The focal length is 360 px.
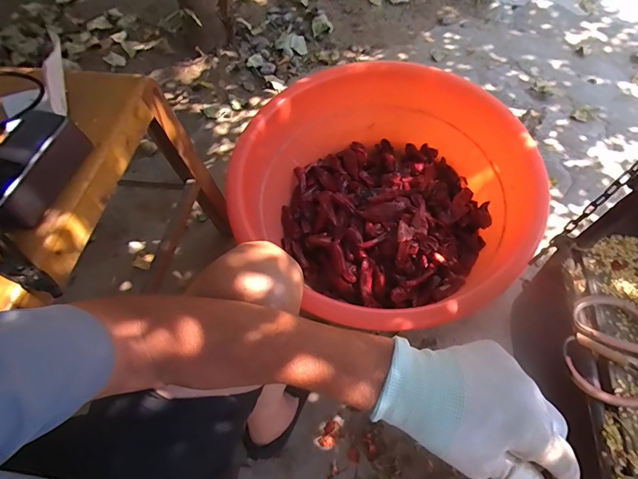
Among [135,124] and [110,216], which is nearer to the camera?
[135,124]

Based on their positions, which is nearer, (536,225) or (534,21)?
(536,225)

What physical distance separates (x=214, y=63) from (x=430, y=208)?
82.9cm

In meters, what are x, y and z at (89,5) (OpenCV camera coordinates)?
(-0.822, -0.843, 1.368)

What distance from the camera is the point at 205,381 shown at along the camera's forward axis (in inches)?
11.70

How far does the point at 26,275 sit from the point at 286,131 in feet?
1.85

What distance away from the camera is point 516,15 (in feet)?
4.07

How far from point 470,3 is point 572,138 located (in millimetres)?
637

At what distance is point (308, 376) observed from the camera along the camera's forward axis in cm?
26.3

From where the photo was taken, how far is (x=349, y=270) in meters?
0.75

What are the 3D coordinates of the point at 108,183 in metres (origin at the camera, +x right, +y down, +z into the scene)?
(-0.271, -0.072, 0.492)

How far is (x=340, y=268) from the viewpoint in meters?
0.74

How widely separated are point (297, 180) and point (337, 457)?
0.62m

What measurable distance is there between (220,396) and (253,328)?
132 mm

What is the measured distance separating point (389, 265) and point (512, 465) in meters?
0.51

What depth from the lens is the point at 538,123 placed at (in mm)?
952

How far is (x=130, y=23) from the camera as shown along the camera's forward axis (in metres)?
1.21

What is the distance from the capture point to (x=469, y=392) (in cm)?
23.5

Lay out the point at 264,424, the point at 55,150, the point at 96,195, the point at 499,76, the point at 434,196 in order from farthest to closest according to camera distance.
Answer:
the point at 499,76 → the point at 434,196 → the point at 264,424 → the point at 96,195 → the point at 55,150

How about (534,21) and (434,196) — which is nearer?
(434,196)

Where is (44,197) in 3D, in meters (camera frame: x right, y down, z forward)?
(-0.313, -0.048, 0.440)

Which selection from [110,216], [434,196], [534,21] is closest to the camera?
[434,196]

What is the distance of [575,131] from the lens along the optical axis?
3.302 feet
